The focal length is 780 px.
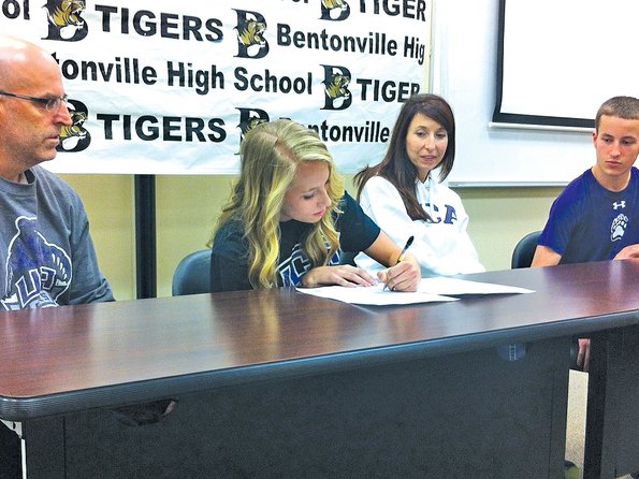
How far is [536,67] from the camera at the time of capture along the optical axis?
3.64m

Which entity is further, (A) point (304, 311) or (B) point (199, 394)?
(A) point (304, 311)

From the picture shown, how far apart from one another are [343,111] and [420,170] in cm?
55

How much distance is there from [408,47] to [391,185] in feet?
2.78

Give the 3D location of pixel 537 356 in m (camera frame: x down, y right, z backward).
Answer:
(0.22, 0.41, -1.47)

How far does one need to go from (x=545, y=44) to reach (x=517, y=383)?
2.59 m

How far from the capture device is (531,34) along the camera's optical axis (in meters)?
3.61

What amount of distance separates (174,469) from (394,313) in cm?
46

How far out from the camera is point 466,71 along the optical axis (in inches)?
135

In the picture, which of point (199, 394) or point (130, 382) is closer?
point (130, 382)

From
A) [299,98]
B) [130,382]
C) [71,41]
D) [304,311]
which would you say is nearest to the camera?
[130,382]

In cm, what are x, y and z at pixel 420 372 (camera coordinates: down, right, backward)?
(23, 17, -133)

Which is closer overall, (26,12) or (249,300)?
(249,300)

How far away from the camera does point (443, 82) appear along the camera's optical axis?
3.35m

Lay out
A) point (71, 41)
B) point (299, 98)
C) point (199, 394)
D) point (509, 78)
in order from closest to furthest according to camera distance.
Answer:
point (199, 394), point (71, 41), point (299, 98), point (509, 78)

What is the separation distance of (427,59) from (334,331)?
2388 mm

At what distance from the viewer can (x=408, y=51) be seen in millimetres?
3004

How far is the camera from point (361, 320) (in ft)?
4.10

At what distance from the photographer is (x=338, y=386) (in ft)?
4.07

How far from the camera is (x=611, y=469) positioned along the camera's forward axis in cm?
158

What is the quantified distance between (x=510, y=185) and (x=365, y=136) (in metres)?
1.03

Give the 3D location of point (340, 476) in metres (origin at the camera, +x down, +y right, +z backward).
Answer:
(0.38, 0.03, -1.25)

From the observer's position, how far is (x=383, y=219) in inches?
91.5
